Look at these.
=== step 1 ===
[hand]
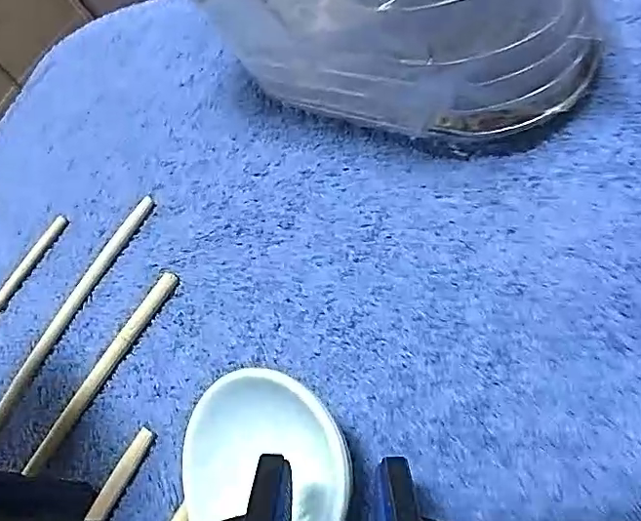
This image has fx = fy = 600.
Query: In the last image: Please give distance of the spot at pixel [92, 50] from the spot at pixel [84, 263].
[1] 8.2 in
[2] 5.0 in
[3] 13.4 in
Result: [1]
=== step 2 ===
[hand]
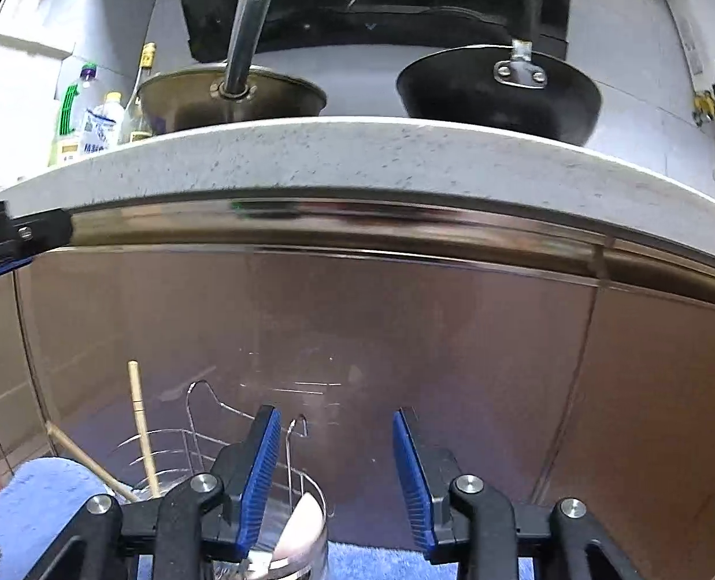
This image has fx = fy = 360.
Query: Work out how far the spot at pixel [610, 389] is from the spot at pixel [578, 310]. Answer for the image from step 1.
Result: 0.9 in.
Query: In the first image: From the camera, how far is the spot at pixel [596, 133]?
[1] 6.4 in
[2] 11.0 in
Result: [1]
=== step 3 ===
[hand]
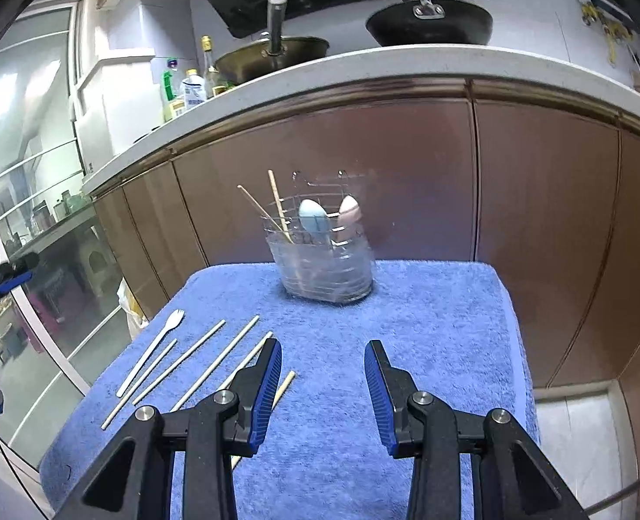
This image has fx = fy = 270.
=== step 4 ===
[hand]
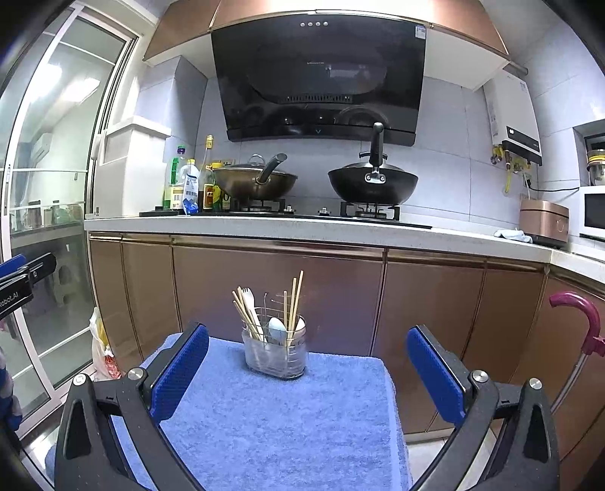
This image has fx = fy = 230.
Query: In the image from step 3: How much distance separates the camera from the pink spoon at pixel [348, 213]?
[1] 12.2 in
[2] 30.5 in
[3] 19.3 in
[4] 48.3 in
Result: [1]
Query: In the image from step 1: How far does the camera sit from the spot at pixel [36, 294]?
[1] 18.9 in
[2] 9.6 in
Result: [2]
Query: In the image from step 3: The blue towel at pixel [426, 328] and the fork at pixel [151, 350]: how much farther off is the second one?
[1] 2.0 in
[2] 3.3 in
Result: [1]
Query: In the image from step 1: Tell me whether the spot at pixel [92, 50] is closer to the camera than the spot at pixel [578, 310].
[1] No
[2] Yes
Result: [1]
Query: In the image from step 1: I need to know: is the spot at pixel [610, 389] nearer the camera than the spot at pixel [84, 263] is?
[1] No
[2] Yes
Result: [2]
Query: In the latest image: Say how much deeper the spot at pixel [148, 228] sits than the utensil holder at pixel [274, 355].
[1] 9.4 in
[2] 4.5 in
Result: [2]
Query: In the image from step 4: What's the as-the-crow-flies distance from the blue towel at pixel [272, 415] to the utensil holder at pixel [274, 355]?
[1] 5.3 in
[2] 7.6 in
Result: [1]
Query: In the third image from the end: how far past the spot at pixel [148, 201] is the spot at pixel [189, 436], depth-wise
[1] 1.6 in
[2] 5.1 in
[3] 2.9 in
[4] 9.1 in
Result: [1]
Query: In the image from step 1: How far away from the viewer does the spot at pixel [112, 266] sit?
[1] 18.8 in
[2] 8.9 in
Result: [2]
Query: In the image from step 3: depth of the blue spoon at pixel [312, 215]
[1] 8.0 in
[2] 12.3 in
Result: [2]
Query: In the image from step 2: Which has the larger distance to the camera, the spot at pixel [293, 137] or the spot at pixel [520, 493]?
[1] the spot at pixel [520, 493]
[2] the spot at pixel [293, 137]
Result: [1]
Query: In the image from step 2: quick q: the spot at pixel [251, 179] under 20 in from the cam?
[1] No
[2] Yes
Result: [2]
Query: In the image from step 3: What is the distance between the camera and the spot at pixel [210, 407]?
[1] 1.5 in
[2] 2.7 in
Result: [2]
